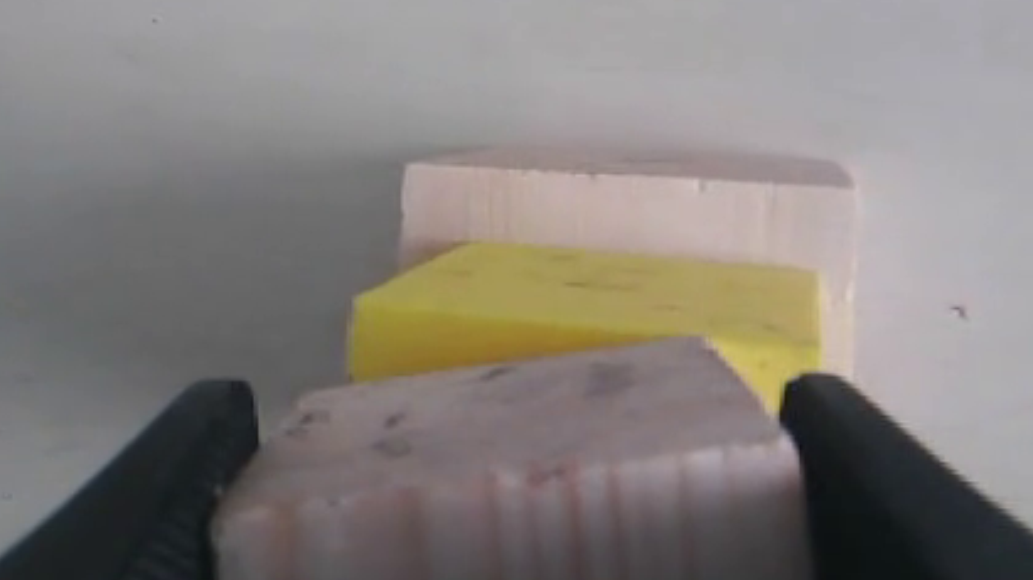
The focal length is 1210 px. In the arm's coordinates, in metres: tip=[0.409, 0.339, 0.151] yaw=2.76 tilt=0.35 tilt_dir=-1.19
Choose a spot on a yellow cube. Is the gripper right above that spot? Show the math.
Yellow cube: at (488, 303)
Going straight down, the gripper lands at: (518, 470)
Error right in the picture ≈ -0.014 m
Error up in the picture ≈ 0.006 m
Picture right, in the arm's axes = (cos(yaw), sin(yaw)) = (cos(2.76), sin(2.76)) = (-0.928, 0.372)
Picture up, in the arm's axes = (-sin(yaw), cos(yaw)) = (-0.372, -0.928)
Move = error right × picture right + error up × picture up = -0.014 × (-0.928, 0.372) + 0.006 × (-0.372, -0.928) = (0.011, -0.011) m
Target = tip + move = (0.409, 0.339) + (0.011, -0.011) = (0.420, 0.328) m
Length of the move = √(0.011² + (-0.011)²) = 0.016 m
Lined up (within 0.02 m)? 0.016 < 0.02, so yes
